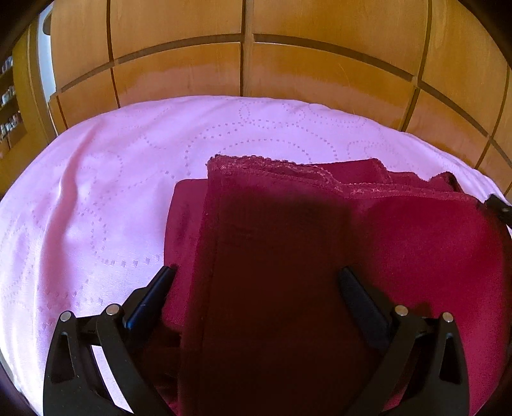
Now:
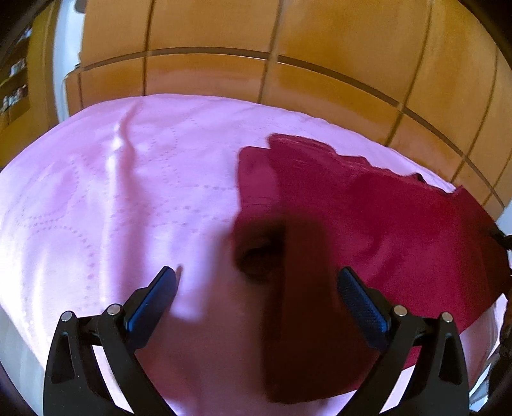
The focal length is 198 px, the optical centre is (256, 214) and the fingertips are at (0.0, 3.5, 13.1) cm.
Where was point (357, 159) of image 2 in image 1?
[369, 167]
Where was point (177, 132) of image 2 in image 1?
[124, 159]
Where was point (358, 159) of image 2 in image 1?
[371, 167]
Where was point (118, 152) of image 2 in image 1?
[56, 206]
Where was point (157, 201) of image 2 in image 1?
[79, 281]
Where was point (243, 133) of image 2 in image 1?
[202, 146]
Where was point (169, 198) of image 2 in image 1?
[89, 277]
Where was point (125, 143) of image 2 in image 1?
[65, 190]
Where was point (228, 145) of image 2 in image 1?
[171, 173]
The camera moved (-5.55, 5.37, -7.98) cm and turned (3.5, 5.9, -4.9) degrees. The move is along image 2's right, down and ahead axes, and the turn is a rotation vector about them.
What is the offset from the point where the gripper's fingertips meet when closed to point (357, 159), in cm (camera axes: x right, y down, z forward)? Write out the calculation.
In image 1: (369, 167)
Lens distortion: too large to triangulate
Estimated depth ≈ 26.8 cm
Right of the camera ≈ 15.5 cm
Down from the camera ≈ -8.5 cm
From the fingertips = (right, down, depth) - fingertips = (15.5, -8.5, 26.8) - (0.0, 3.5, 13.1) = (15.5, -12.0, 13.7) cm
Would closing now pinch that exact spot? no
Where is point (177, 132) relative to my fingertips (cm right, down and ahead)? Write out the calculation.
In image 1: (124, 159)
Lens distortion: too large to triangulate
Estimated depth ≈ 25.9 cm
Right of the camera ≈ -11.8 cm
Down from the camera ≈ -12.3 cm
From the fingertips = (right, down, depth) - fingertips = (-11.8, -12.3, 25.9) - (0.0, 3.5, 13.1) = (-11.8, -15.8, 12.8) cm
Would closing now pinch that exact spot? no
